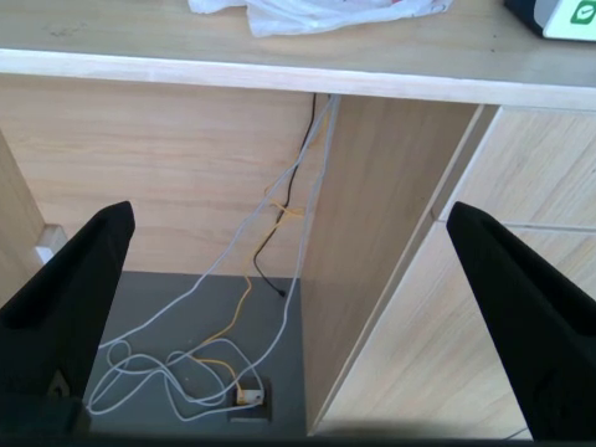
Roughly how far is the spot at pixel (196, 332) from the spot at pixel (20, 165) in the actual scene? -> approx. 63.6 centimetres
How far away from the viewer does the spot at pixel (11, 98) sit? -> approx. 84.3 centimetres
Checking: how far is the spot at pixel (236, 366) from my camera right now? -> approx. 111.6 centimetres
